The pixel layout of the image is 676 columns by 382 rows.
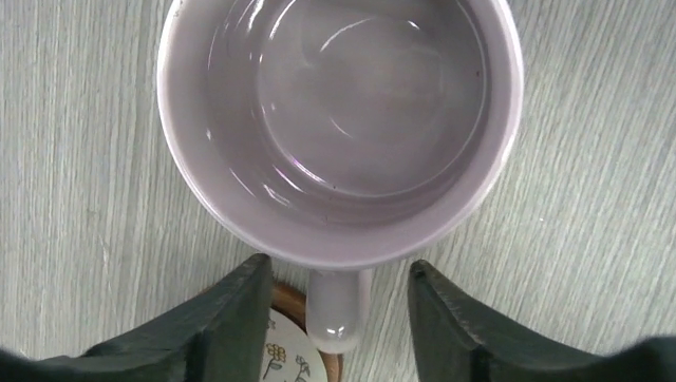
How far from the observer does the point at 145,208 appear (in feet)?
0.77

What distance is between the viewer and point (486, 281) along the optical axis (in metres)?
0.21

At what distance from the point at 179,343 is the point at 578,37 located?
0.19 metres

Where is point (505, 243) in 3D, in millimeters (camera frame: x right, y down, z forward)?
(77, 24, 207)

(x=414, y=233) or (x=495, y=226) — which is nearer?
(x=414, y=233)

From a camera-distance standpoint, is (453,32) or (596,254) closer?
(453,32)

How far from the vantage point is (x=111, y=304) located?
249 millimetres

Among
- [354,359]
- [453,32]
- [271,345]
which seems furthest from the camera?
[354,359]

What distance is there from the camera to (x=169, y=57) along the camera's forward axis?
11.2 cm

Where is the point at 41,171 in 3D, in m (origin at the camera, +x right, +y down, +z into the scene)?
(-0.154, -0.010, 0.240)

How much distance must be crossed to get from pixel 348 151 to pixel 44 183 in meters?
0.18

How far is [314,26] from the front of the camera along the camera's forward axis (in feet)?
0.52

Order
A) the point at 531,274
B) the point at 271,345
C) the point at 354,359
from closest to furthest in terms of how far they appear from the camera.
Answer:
1. the point at 271,345
2. the point at 531,274
3. the point at 354,359

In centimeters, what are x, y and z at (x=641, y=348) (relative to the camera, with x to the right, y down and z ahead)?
(2.6, 1.3, 3.7)

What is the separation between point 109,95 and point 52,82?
3.1 cm

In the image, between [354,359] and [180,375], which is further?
[354,359]

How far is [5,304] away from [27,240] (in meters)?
0.04

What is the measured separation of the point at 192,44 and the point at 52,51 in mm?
152

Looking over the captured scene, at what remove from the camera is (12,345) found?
0.27 metres

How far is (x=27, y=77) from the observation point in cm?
23.1

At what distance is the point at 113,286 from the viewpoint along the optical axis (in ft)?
0.81

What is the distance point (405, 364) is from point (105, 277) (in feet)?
0.55

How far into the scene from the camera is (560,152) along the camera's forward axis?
0.644ft
